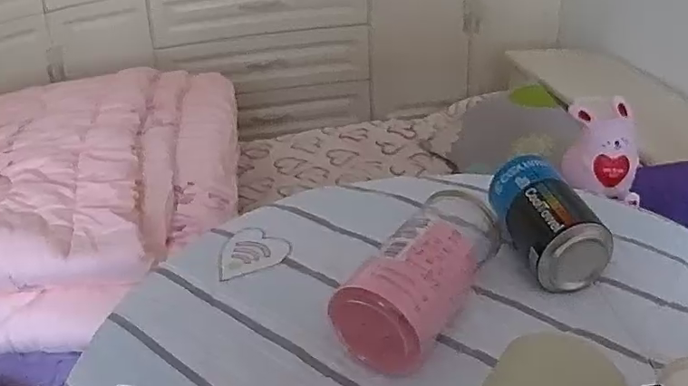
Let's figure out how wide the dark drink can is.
0.064 m.

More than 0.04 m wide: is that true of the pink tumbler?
Yes.

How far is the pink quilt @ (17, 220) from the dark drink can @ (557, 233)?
0.850 m.

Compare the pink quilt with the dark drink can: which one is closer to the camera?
The dark drink can.

